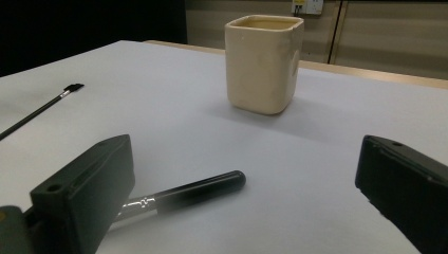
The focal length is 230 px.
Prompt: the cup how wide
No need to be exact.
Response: 9cm

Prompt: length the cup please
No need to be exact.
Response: 14cm

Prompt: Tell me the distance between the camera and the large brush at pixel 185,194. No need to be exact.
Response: 19cm

